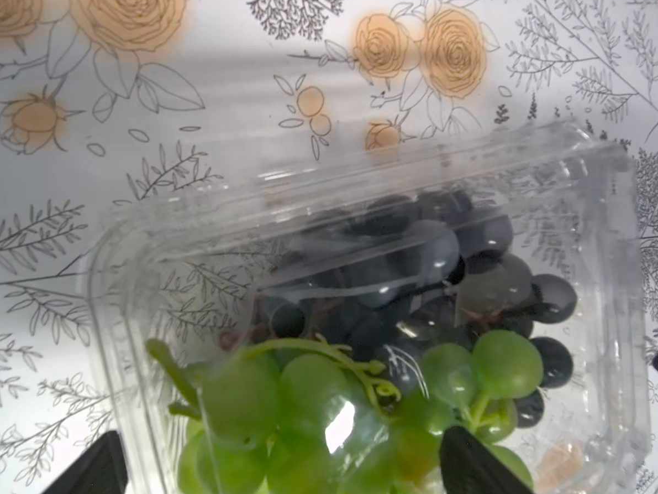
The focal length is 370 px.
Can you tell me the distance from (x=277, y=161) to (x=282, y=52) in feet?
0.138

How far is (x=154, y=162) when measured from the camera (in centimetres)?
13.4

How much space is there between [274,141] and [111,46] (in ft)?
0.225

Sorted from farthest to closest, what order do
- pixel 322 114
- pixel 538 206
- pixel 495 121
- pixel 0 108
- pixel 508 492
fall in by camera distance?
1. pixel 538 206
2. pixel 495 121
3. pixel 322 114
4. pixel 0 108
5. pixel 508 492

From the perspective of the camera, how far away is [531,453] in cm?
23.9

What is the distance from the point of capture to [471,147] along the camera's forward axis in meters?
0.199

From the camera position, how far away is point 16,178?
0.375 feet

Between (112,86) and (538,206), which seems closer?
(112,86)

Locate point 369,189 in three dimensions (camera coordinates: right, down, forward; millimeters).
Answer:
(18, -25, 175)

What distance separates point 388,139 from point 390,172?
1.4cm

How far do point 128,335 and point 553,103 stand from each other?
0.241m

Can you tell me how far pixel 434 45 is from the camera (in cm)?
18.4

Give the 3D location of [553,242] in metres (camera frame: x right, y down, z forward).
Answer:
(0.125, -0.003, 0.232)

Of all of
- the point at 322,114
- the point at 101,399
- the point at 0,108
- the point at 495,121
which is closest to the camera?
the point at 0,108

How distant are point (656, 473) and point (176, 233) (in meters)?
0.356

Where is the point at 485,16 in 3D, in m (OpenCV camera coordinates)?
(0.077, -0.108, 0.195)

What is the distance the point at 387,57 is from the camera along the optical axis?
0.173m

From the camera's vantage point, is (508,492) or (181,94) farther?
(181,94)

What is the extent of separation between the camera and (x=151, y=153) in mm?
133

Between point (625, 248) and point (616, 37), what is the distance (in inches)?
4.63

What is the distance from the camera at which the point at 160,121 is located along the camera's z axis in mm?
133

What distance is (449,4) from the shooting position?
18.5 cm

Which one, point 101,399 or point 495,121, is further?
point 495,121
